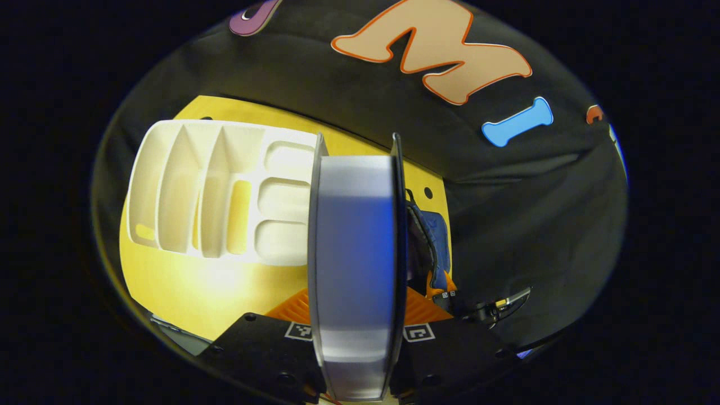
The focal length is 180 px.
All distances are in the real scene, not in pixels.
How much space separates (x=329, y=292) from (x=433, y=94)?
44.3 cm

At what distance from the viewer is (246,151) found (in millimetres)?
282

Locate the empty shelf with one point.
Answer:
(219, 191)

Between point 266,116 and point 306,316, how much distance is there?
0.56 metres

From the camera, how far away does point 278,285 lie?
329 mm

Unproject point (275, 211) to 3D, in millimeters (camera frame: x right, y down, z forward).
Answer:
(-128, 9, 251)

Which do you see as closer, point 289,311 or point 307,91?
point 289,311

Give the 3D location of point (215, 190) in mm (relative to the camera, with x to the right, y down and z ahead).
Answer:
(-269, -33, 252)

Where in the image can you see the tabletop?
(185,281)

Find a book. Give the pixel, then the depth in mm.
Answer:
[354, 253], 78 mm

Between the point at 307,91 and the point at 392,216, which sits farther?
the point at 307,91

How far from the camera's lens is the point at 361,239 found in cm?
7.9

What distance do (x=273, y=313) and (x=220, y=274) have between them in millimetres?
324

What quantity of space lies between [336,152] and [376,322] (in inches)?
20.32

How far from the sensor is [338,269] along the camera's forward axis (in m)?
0.08

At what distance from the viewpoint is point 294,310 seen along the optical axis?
8.7 centimetres

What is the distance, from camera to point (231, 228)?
1.095 feet

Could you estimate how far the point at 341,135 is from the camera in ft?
1.79

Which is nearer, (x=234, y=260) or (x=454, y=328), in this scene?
(x=454, y=328)

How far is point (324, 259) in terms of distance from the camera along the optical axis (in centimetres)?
7.7
